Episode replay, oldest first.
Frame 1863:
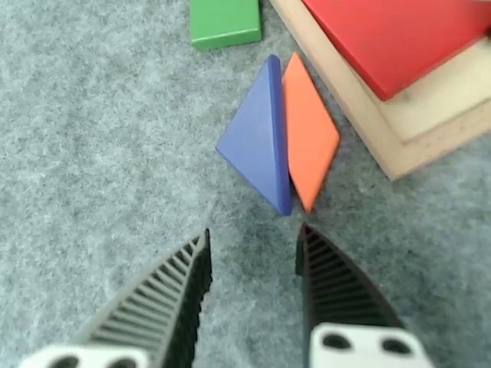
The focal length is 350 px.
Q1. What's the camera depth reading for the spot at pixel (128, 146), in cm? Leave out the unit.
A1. 16.7

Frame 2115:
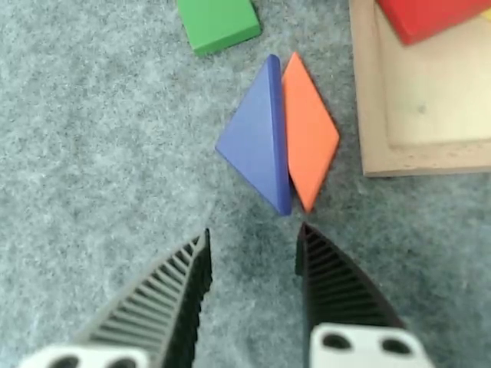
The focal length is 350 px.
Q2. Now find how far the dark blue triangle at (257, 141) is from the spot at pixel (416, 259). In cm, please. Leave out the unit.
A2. 8.0

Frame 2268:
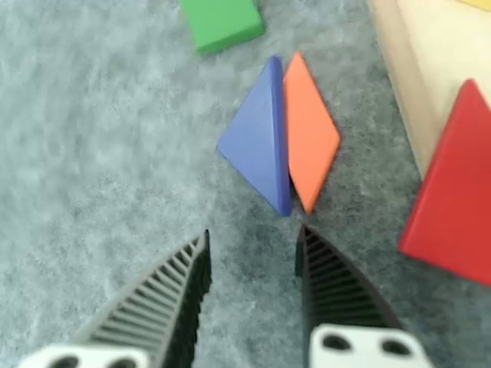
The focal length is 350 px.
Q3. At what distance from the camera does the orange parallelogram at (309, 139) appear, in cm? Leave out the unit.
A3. 13.4

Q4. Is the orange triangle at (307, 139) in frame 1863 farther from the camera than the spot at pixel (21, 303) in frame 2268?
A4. no

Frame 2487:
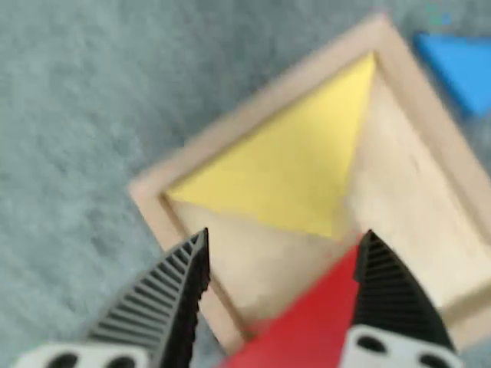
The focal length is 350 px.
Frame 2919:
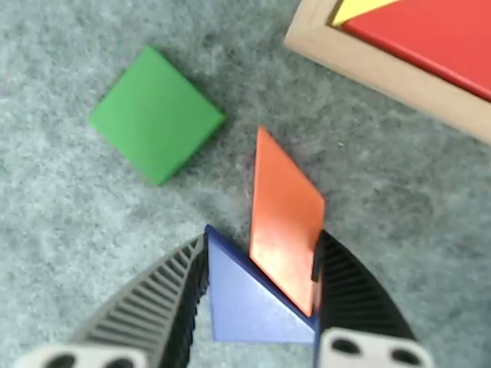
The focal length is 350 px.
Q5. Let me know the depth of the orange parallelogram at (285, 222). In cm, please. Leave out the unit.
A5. 12.3

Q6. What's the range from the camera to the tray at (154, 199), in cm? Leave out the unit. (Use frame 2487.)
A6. 15.5

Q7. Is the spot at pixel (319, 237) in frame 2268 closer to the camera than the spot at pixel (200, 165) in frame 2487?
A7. yes

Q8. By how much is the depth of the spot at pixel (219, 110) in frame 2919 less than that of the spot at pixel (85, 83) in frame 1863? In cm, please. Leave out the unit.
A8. 5.9

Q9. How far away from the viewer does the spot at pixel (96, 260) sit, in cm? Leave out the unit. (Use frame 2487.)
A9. 16.8

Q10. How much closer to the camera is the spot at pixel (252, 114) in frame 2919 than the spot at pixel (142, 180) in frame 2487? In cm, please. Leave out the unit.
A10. 3.2

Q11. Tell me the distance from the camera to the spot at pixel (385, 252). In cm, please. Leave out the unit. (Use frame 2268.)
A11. 13.3

